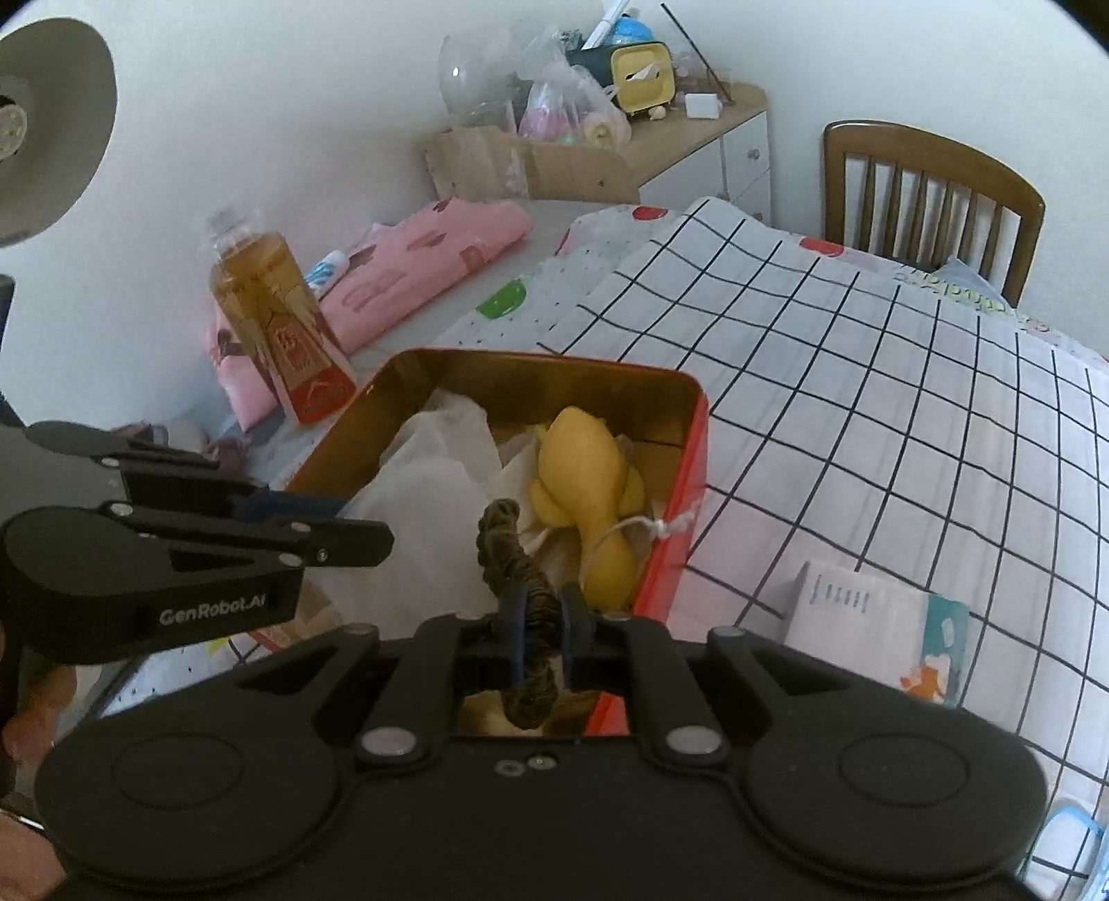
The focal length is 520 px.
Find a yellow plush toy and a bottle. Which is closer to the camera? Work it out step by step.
Yellow plush toy: pixel (587, 486), depth ≈ 23.0 cm
Bottle: pixel (260, 289), depth ≈ 30.0 cm
Depths: 23.0 < 30.0
Closer: yellow plush toy
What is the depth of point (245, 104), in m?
0.441
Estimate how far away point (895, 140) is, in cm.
62.8
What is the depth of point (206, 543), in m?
0.118
